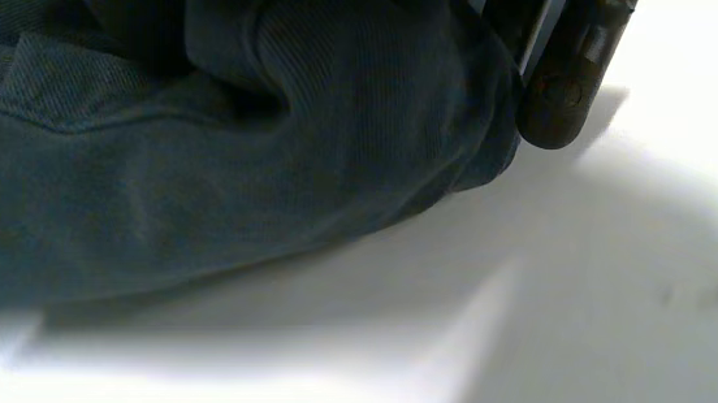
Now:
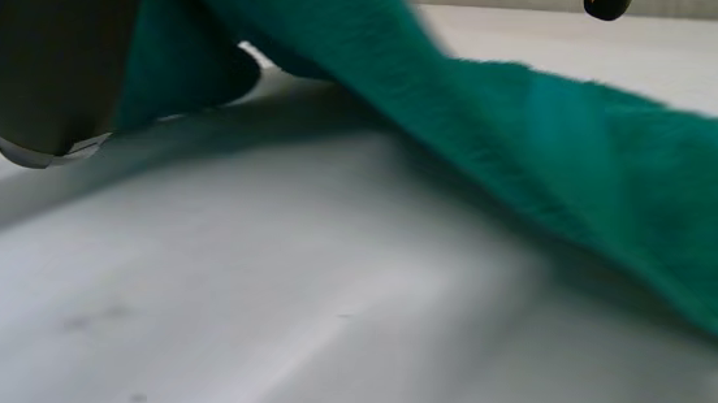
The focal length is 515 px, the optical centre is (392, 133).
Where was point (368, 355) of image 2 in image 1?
out of view
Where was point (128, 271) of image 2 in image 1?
out of view
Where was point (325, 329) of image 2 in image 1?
out of view
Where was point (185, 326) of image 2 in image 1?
out of view
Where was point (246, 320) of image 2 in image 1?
out of view
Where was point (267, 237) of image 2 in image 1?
out of view
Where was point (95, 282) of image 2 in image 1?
out of view
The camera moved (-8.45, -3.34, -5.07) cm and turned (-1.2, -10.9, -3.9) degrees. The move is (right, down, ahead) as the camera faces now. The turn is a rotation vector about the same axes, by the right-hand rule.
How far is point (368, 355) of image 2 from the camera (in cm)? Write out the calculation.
Match in image 1: out of view, so can't triangulate
Depth by eye ≈ 17.8 cm
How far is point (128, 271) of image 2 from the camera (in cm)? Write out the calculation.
Match in image 1: out of view, so can't triangulate
Depth by eye ≈ 23.1 cm
